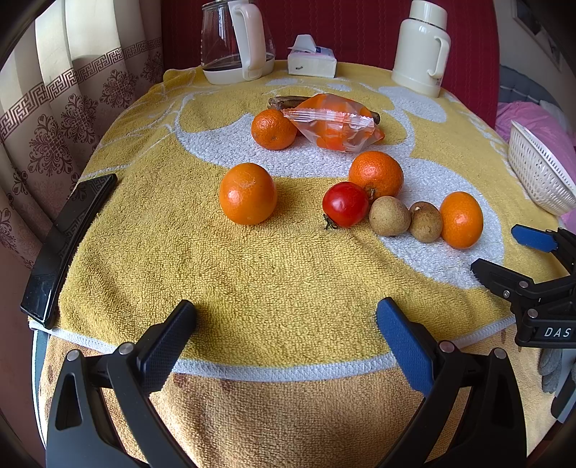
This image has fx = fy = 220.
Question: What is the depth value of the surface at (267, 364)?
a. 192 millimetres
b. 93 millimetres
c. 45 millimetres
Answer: b

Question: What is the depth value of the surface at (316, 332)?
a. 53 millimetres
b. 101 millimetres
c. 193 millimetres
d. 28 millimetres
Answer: b

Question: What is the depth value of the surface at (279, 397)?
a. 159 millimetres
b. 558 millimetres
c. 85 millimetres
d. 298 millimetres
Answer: c

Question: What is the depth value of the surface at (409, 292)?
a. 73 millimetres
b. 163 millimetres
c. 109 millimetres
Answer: c

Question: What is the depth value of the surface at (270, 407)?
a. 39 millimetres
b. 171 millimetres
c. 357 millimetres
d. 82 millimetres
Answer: d

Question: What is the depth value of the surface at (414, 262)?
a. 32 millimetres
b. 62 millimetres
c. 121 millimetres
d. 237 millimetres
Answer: c

